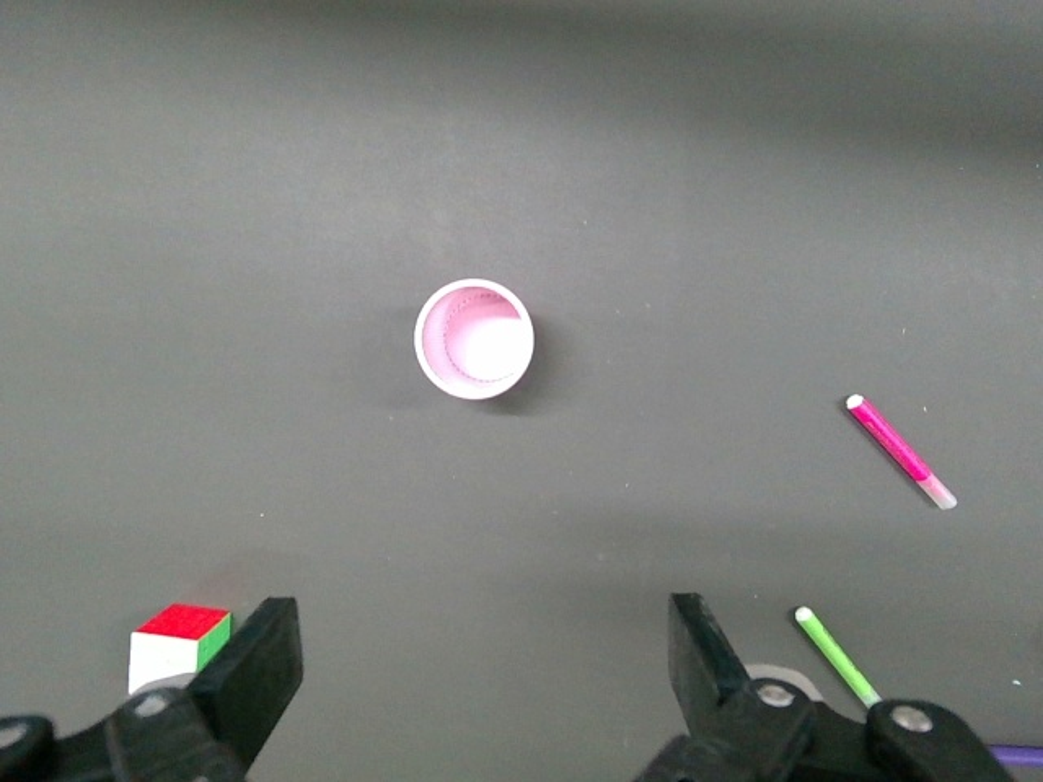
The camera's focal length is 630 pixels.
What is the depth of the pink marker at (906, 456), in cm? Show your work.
Physical span ≈ 13.6 cm
Opposite edges: (850, 396), (952, 505)
Span in the image = √((952 − 850)² + (505 − 396)²) = 149 px
Depth = focal length × physical span / span in the image = 630 × 13.6 / 149 = 57.5 cm
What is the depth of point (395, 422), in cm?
57.8
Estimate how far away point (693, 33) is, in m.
0.537
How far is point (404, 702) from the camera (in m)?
0.602
